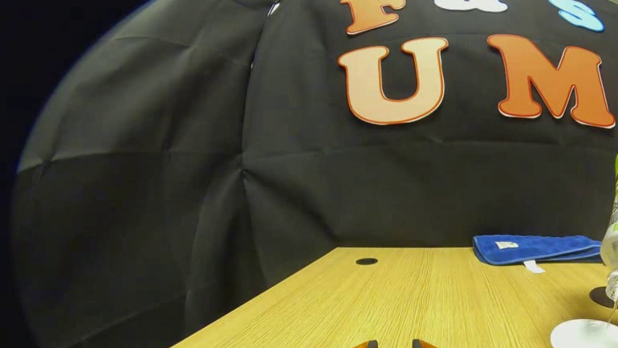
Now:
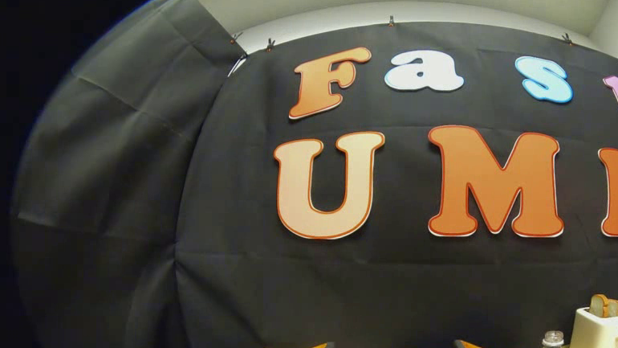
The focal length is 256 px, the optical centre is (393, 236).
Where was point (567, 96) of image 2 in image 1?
[599, 26]
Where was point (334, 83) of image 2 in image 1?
[386, 6]
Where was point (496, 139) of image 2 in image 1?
[546, 48]
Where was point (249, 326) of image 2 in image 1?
[323, 223]
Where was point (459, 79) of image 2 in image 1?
[503, 5]
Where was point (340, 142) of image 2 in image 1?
[406, 46]
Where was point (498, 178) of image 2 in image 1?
[553, 75]
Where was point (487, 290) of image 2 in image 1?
[554, 172]
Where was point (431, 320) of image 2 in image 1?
[506, 200]
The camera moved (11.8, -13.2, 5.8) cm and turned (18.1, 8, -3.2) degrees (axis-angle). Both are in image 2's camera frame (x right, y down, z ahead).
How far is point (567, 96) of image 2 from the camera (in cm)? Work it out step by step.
In image 1: (599, 26)
Lens distortion: too large to triangulate
Depth ≈ 59.7 cm
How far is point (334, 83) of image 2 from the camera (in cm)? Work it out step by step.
In image 1: (386, 6)
Lens distortion: too large to triangulate
Depth ≈ 64.8 cm
